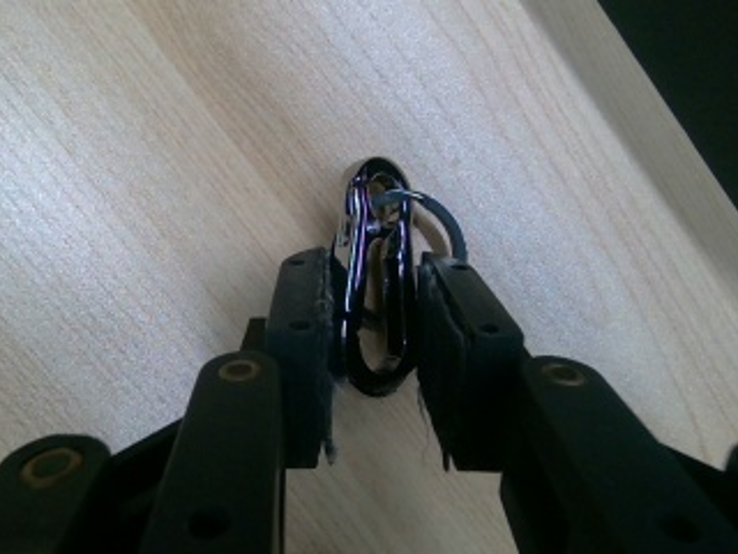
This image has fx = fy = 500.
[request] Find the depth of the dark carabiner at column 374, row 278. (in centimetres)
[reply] 9.7 cm, roughly.
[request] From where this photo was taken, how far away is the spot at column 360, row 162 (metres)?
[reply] Around 0.111 m.
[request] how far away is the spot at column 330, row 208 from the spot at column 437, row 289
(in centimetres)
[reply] I get 3.2 cm.
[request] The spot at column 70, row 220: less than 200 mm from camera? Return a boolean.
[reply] true
